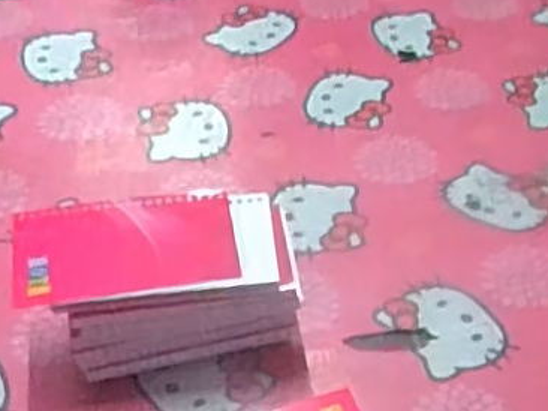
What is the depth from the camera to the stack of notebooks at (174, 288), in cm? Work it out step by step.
Edge pixels: (13, 303), (297, 268)
Physical size parallel to the image plane ~ 18.1 cm
Size in the image = sqrt((297 - 13)**2 + (303 - 268)**2) = 286 px
Focal length ~ 930 px
Depth = focal length * physical size / size in the image = 930 * 18.1 / 286 = 58.9 cm
